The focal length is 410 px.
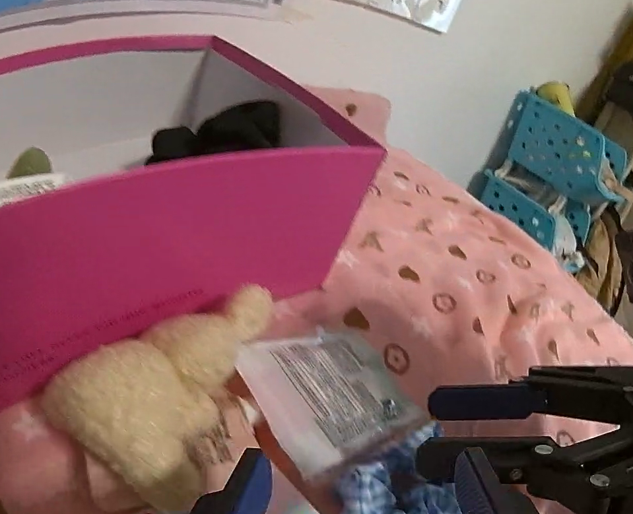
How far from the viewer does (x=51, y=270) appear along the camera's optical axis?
13.1cm

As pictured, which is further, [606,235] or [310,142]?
[606,235]

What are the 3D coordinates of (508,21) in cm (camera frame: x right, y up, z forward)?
(32.2, 45.7, 59.8)

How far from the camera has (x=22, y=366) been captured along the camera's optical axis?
0.14 metres

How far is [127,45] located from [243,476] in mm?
345

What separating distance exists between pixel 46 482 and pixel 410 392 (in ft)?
0.66

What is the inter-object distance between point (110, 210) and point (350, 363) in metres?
0.14

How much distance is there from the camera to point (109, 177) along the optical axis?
12.8 centimetres

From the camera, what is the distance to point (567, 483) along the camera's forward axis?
9.9cm

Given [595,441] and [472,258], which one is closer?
[595,441]

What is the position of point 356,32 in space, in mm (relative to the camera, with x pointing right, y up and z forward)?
(43, 303, 482)

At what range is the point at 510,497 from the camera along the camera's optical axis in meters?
0.07

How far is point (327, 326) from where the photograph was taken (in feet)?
0.81

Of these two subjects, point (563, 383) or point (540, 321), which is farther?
point (540, 321)

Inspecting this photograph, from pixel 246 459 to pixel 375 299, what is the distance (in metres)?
0.19

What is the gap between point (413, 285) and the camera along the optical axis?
0.30 m

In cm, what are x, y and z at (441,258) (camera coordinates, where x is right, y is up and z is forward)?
(10.9, 0.0, 34.7)

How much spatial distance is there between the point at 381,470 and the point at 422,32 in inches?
23.27

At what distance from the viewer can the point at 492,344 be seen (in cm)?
27.1

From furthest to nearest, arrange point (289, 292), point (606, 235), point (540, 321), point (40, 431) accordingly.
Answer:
1. point (606, 235)
2. point (540, 321)
3. point (289, 292)
4. point (40, 431)

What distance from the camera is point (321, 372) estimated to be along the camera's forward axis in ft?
0.64

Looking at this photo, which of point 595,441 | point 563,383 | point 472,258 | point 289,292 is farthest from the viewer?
point 472,258

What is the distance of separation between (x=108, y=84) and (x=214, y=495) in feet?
1.13
